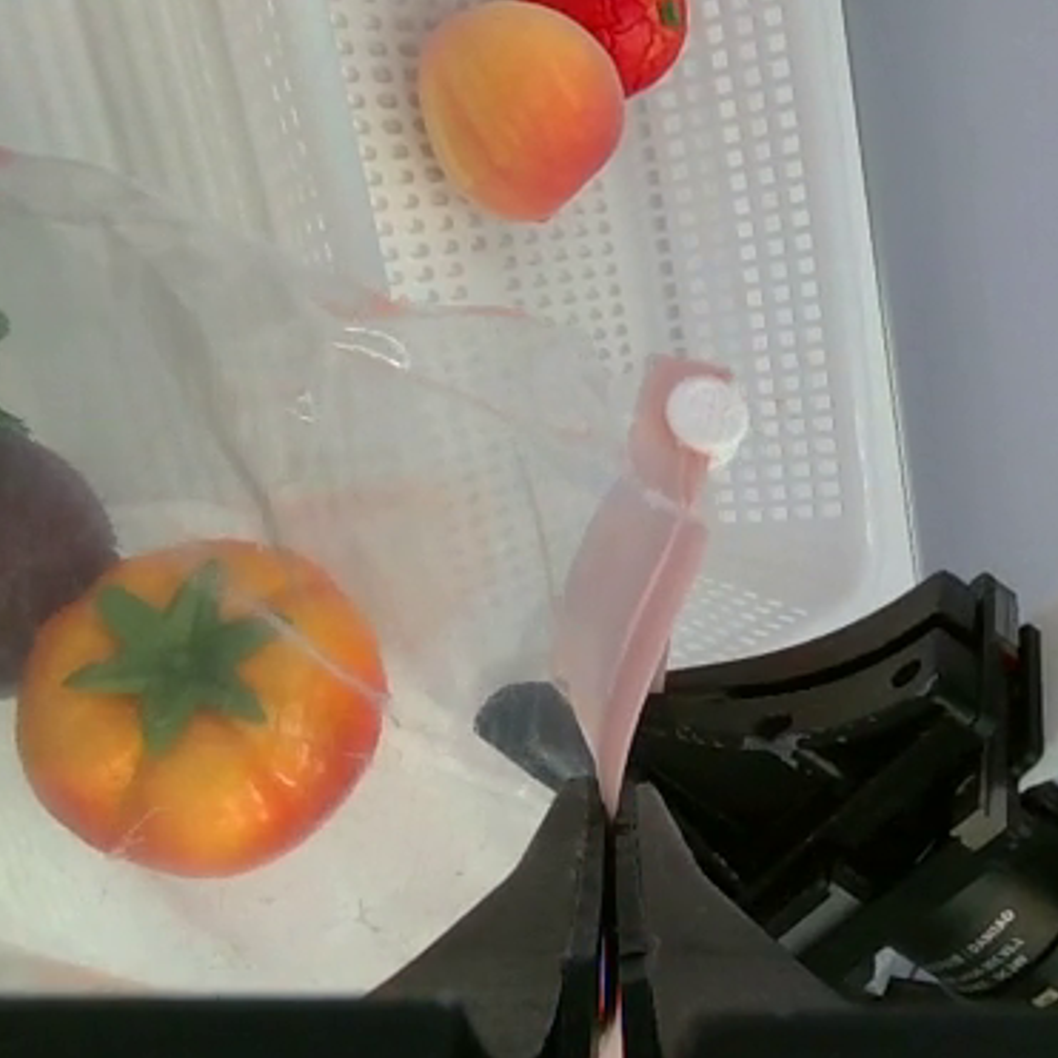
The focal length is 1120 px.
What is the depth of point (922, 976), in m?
0.27
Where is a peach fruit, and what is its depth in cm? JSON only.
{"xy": [523, 98], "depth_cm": 42.1}
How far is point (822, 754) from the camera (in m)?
0.24
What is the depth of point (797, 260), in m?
0.52
